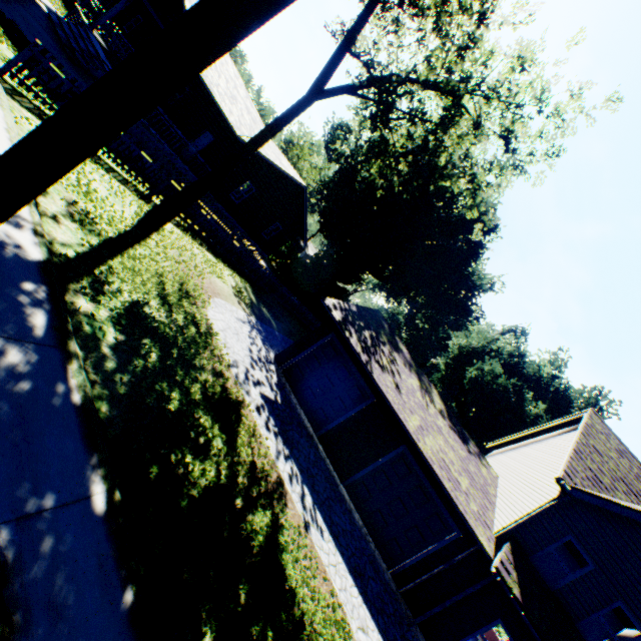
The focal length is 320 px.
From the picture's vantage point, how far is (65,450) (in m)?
3.95

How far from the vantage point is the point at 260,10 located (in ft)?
5.03

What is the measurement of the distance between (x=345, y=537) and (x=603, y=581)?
331 inches

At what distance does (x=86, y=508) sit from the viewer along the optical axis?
3.77 m

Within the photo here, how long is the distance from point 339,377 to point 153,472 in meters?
9.70

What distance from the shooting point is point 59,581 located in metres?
3.15

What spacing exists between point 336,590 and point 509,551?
21.6 ft

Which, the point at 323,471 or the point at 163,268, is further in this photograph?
the point at 323,471

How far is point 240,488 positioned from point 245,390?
3.57 m

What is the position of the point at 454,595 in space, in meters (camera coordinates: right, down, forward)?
(4.62, 9.51, 11.09)

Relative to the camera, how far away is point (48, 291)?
5.20 metres

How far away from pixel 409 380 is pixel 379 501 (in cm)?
541

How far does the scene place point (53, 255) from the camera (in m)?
5.95

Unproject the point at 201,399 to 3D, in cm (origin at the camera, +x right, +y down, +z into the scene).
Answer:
(-276, 183, 746)

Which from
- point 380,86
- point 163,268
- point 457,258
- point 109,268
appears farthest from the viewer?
point 457,258

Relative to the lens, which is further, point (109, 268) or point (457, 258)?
point (457, 258)

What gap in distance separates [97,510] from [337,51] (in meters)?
14.3

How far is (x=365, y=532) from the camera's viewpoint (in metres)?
12.0

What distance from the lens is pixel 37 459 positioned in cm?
362

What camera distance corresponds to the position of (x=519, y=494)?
505 inches

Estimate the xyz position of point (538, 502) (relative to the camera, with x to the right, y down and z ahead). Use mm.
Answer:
(7737, 6456, 11383)

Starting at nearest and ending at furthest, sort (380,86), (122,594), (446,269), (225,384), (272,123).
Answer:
(122,594) < (225,384) < (380,86) < (272,123) < (446,269)

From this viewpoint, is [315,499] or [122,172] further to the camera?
[122,172]
